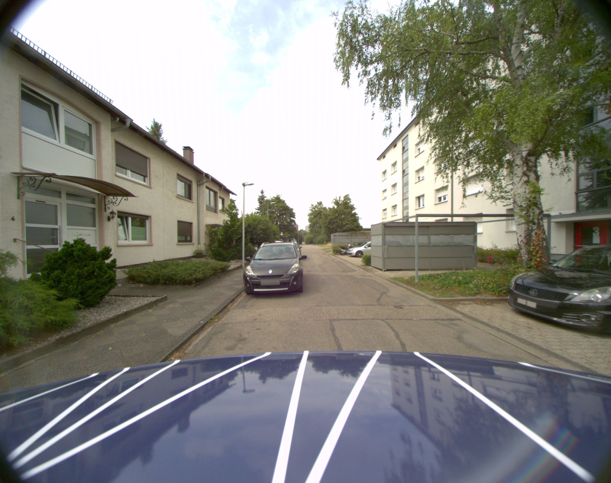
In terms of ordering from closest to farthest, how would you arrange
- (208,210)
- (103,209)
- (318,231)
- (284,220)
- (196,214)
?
(103,209), (196,214), (208,210), (284,220), (318,231)

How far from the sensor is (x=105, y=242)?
23.6 ft

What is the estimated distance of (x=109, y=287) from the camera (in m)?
4.25

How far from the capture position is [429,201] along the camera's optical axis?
20.2 metres

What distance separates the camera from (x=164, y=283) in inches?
244

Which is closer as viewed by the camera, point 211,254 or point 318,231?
point 211,254

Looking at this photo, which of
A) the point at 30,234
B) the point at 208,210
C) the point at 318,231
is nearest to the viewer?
the point at 30,234

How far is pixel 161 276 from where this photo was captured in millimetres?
6280

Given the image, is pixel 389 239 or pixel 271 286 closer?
pixel 271 286

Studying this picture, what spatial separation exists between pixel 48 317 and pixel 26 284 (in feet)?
3.60

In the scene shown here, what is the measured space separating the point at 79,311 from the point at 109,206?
5180 millimetres

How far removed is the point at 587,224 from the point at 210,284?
15855 mm

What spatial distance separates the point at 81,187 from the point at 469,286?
11.7 meters

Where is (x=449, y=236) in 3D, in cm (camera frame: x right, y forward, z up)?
(668, 1000, 36)

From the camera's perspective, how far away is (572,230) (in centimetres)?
978

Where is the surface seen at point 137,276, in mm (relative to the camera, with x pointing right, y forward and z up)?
(-5318, 6740, -1025)

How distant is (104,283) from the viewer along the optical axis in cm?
407

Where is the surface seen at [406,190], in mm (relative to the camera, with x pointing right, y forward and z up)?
(12074, 25858, 6430)

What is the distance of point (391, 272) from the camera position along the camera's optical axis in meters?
10.3

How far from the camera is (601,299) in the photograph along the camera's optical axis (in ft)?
10.9

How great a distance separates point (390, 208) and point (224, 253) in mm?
24041

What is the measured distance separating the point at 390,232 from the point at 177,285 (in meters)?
8.68

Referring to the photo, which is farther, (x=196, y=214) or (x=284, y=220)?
(x=284, y=220)
